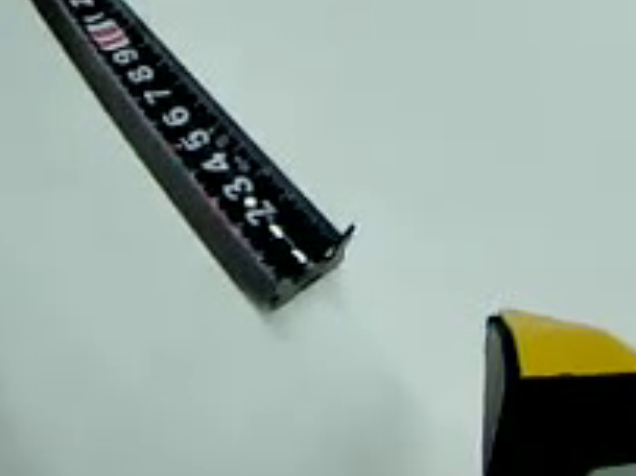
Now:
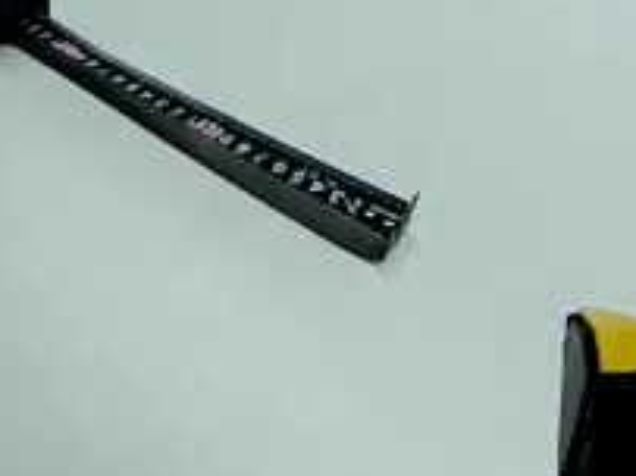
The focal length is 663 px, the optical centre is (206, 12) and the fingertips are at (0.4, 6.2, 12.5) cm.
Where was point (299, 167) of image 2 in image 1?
[204, 124]
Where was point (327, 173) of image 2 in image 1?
[239, 146]
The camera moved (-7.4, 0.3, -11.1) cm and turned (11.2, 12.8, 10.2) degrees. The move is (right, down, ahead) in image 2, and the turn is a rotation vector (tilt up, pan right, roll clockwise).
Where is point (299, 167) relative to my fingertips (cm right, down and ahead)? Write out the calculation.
In image 1: (204, 124)
Lens distortion: small
Without the rotation = (204, 124) rotated by (-11.2, -12.8, -10.2) degrees = (83, 280)
Disparity in x = 83 - 299 = -216 px
Pixels from centre = 83 - 206 = -123 px
Depth = (focal length * move right - pixels from centre * move ahead) / disparity = (663 * (-7.4) - (-123) * (-11.1)) / (-216) = (-4906.2 - 1365.3) / (-216) = -6271.5 / (-216) = 29.0 cm
Right of the camera ≈ 4.2 cm
Down from the camera ≈ 7.0 cm
Offset = (right, down, depth) - fingertips = (4.2, 7.0, 29.0) - (0.4, 6.2, 12.5) = (3.8, 0.8, 16.5) cm
Would the fingertips close on that exact spot? no
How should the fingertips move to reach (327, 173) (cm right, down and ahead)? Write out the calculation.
In image 1: (239, 146)
Lens distortion: small
Without the rotation = (239, 146) rotated by (-11.2, -12.8, -10.2) degrees = (125, 295)
Disparity in x = 125 - 327 = -202 px
Pixels from centre = 125 - 206 = -81 px
Depth = (focal length * move right - pixels from centre * move ahead) / disparity = (663 * (-7.4) - (-81) * (-11.1)) / (-202) = (-4906.2 - 899.1) / (-202) = -5805.3 / (-202) = 28.7 cm
Right of the camera ≈ 5.4 cm
Down from the camera ≈ 7.2 cm
Offset = (right, down, depth) - fingertips = (5.4, 7.2, 28.7) - (0.4, 6.2, 12.5) = (5.0, 1.0, 16.2) cm
Would the fingertips close on that exact spot? no
